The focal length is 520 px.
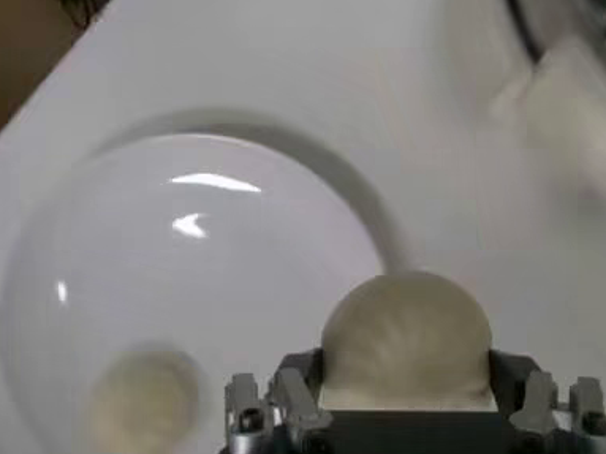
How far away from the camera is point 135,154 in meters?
0.431

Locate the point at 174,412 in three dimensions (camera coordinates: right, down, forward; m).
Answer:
(-0.105, 0.155, 0.448)

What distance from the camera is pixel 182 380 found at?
0.462m

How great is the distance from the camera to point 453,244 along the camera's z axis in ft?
1.456

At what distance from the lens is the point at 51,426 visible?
1.486 feet

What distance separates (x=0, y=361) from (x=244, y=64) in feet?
1.009

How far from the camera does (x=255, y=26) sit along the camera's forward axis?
1.441 ft

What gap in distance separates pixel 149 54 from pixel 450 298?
13.37 inches

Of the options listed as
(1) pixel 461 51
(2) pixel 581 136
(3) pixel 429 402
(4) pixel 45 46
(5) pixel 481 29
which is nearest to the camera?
(3) pixel 429 402

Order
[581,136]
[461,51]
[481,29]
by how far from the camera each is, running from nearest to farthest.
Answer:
1. [581,136]
2. [481,29]
3. [461,51]

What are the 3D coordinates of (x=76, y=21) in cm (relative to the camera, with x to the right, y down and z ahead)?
(-44.7, -41.2, 112.3)

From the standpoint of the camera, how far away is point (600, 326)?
0.441 metres

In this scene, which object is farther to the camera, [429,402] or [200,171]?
[200,171]

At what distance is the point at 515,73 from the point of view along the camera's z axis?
0.299m

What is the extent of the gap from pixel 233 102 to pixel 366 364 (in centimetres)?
29.3

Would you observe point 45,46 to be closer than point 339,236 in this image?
No

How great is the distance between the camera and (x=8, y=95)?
116.8 cm

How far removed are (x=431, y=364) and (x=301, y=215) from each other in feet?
0.803

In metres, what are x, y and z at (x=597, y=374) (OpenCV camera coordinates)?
(0.274, 0.138, 0.445)

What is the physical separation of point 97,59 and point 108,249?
0.154 meters

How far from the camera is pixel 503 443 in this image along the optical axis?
0.458 feet

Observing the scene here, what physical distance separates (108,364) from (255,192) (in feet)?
0.634
